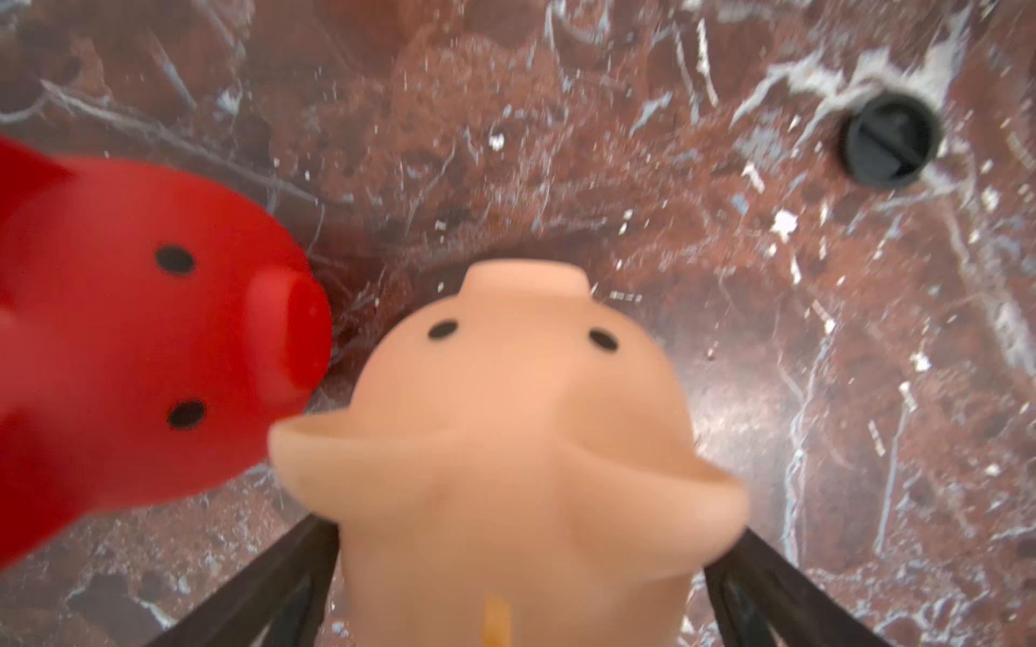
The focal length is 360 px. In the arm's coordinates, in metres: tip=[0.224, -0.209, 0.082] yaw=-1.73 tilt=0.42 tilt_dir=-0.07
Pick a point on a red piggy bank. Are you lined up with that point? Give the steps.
Red piggy bank: at (167, 313)
Where the gripper would land: (516, 527)
Offset right in the picture: about -0.084 m
Offset up in the picture: about 0.053 m
Picture right, in the arm's axes = (cos(yaw), sin(yaw)) = (cos(-1.73), sin(-1.73)) = (-0.159, -0.987)
Picture up, in the arm's axes = (-sin(yaw), cos(yaw)) = (0.987, -0.159)
Move = offset right * picture right + offset up * picture up = -0.084 * (-0.159, -0.987) + 0.053 * (0.987, -0.159) = (0.066, 0.074) m
Target = tip + move = (0.224, -0.209) + (0.066, 0.074) = (0.290, -0.135) m
Distance to move = sqrt(0.066^2 + 0.074^2) = 0.099 m
Lined up (within 0.02 m)? 0.099 >= 0.02, so no
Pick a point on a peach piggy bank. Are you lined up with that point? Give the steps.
Peach piggy bank: at (512, 479)
Where the gripper would land: (516, 527)
Offset right in the picture: about 0.000 m
Offset up in the picture: about 0.024 m
Picture right, in the arm's axes = (cos(yaw), sin(yaw)) = (cos(-1.73), sin(-1.73)) = (-0.159, -0.987)
Picture up, in the arm's axes = (-sin(yaw), cos(yaw)) = (0.987, -0.159)
Move = offset right * picture right + offset up * picture up = 0.000 * (-0.159, -0.987) + 0.024 * (0.987, -0.159) = (0.024, -0.004) m
Target = tip + move = (0.224, -0.209) + (0.024, -0.004) = (0.248, -0.213) m
Distance to move = sqrt(0.024^2 + (-0.004)^2) = 0.024 m
Lined up (within 0.02 m)? 0.024 >= 0.02, so no
